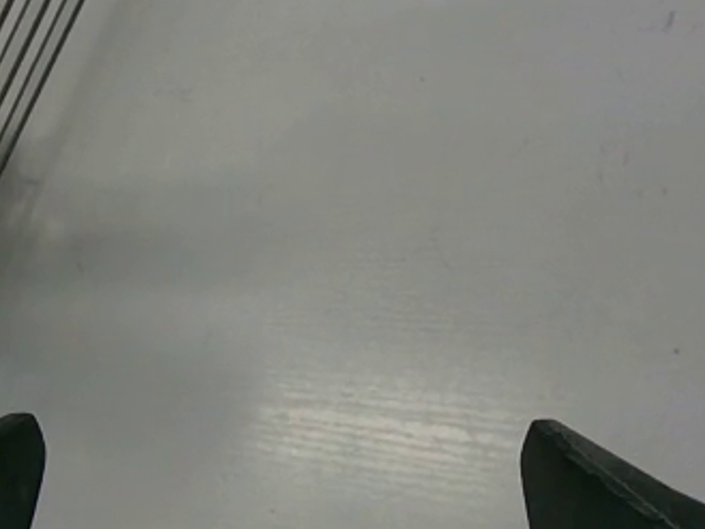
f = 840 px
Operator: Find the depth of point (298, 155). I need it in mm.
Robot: Approximately 444 millimeters.
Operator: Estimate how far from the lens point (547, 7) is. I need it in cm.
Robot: Approximately 41.4 centimeters.
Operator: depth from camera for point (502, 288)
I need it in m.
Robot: Approximately 0.386 meters.
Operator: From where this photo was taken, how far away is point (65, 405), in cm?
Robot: Approximately 45.5 centimeters.
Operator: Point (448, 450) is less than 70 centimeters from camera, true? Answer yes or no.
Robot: Yes.
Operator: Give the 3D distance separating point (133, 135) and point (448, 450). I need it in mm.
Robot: Approximately 258 millimeters.
